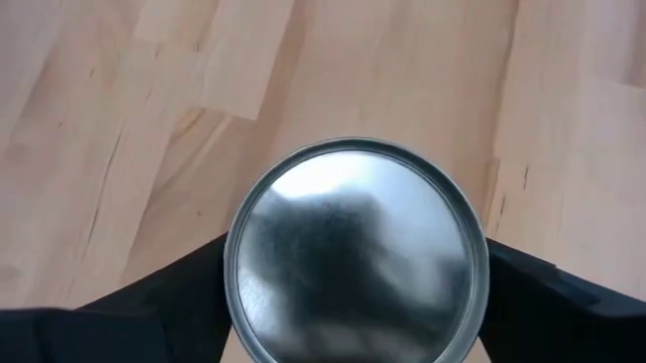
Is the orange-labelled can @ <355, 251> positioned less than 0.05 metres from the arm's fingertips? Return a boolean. True
